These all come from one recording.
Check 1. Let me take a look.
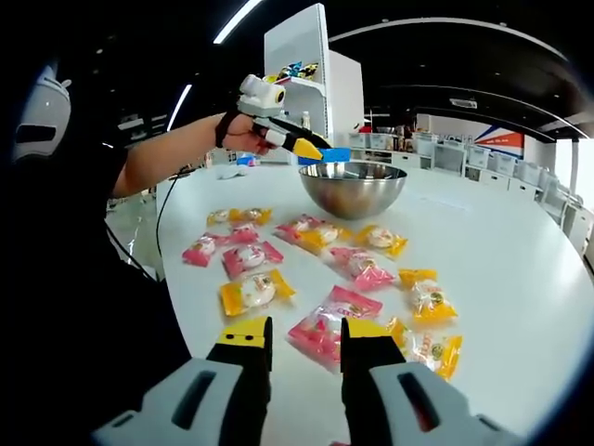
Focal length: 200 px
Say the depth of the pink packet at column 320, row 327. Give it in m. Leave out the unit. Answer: 0.138
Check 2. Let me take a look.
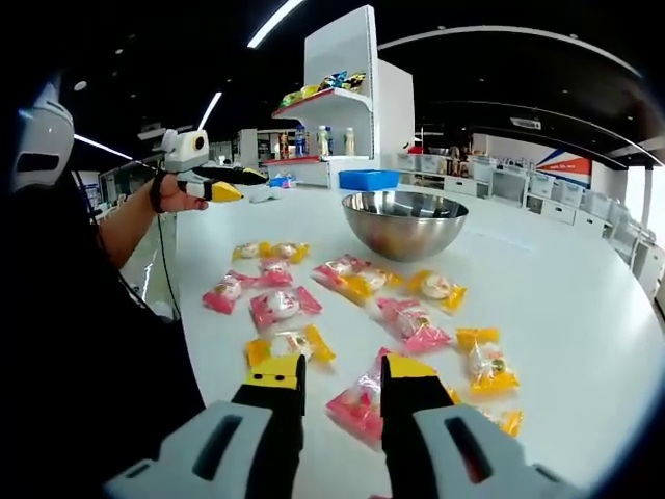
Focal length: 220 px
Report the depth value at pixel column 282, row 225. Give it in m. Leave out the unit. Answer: 0.538
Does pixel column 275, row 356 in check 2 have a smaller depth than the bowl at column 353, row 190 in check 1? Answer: yes
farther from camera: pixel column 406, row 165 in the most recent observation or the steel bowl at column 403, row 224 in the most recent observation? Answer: pixel column 406, row 165 in the most recent observation
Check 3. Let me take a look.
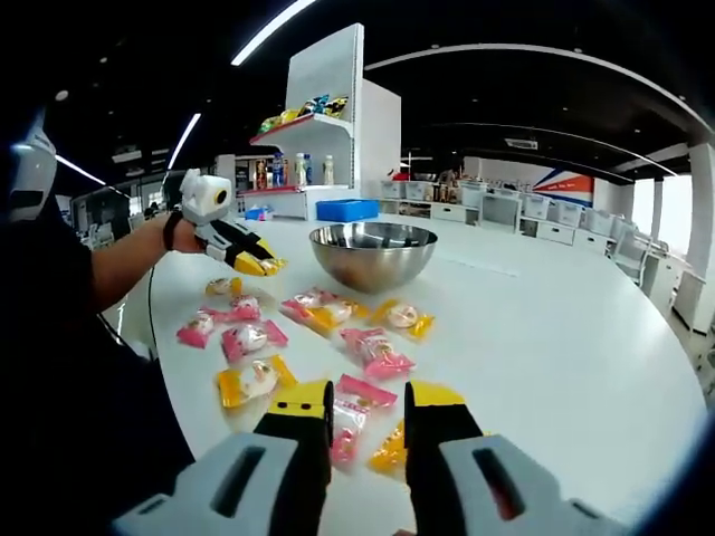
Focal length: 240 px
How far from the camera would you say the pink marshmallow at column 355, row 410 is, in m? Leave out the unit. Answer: 0.148
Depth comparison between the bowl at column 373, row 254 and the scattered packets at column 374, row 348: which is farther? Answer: bowl
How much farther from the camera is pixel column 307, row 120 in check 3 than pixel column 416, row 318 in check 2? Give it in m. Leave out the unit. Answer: 0.767
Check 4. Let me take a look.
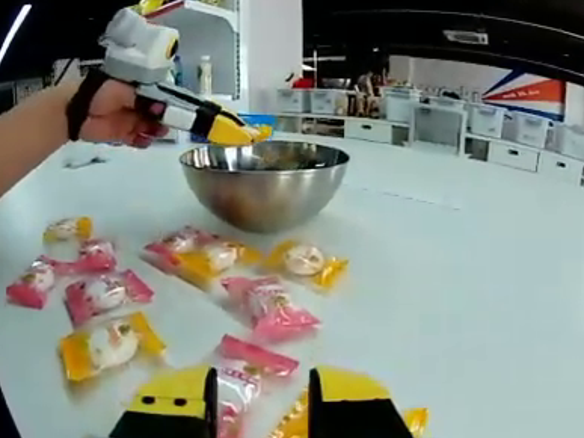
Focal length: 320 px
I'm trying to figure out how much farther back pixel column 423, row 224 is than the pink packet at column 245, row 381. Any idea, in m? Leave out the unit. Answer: 0.259
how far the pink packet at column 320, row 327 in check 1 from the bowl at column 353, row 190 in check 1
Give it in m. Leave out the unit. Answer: 0.195
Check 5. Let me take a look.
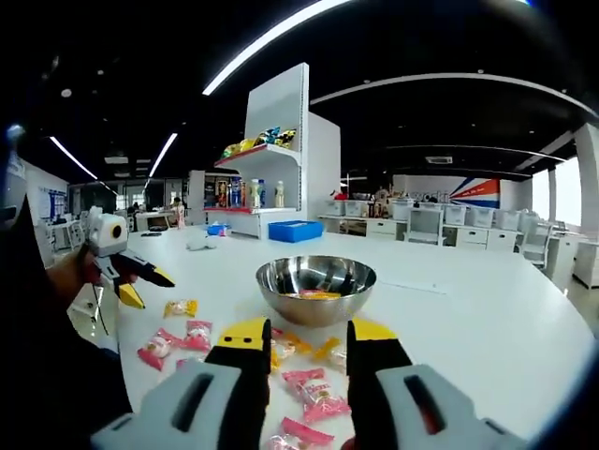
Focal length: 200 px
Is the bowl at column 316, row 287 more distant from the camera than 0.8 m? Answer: no
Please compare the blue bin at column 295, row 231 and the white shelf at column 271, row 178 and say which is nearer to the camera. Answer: blue bin
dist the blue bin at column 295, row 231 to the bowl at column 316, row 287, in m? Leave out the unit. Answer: 0.626
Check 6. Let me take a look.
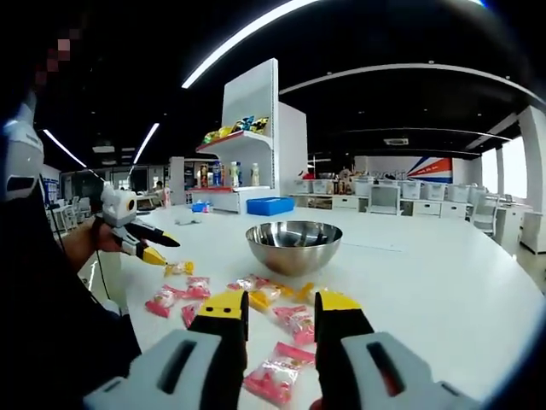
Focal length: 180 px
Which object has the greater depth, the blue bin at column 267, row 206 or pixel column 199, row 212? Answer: pixel column 199, row 212
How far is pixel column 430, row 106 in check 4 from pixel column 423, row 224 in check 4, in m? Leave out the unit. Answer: 2.057
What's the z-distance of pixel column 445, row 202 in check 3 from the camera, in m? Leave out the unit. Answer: 2.466
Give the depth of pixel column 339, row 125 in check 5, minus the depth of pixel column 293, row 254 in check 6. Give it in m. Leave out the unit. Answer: 3.696
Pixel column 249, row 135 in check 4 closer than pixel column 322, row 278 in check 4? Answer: no
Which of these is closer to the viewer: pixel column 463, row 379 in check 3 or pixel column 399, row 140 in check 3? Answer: pixel column 463, row 379 in check 3
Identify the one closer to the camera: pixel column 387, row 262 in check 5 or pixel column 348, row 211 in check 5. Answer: pixel column 387, row 262 in check 5
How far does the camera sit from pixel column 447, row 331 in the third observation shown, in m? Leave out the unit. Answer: 0.270
